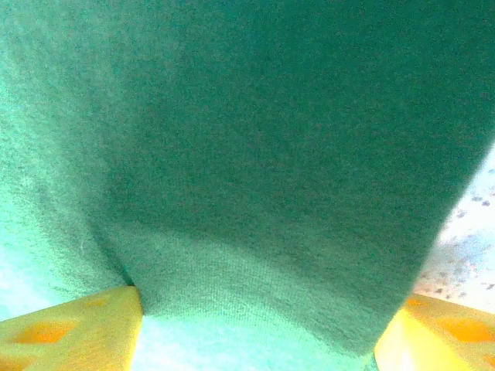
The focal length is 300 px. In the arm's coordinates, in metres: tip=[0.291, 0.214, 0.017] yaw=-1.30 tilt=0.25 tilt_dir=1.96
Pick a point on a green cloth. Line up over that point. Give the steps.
Green cloth: pixel (258, 162)
Where the gripper would land: (253, 300)
Offset right in the image ~ 0.001 m
Offset up in the image ~ 0.046 m
Image right, in the arm's axes = (cos(yaw), sin(yaw)) = (cos(-1.30), sin(-1.30)) = (0.267, -0.964)
Image up, in the arm's axes = (-sin(yaw), cos(yaw)) = (0.964, 0.267)
Move = offset right * image right + offset up * image up = 0.001 * (0.267, -0.964) + 0.046 * (0.964, 0.267) = (0.045, 0.011) m
Target = tip + move = (0.291, 0.214) + (0.045, 0.011) = (0.336, 0.225) m
Distance to move = sqrt(0.045**2 + 0.011**2) = 0.046 m
Lined up before moving (within 0.02 m)? 0.046 >= 0.02, so no
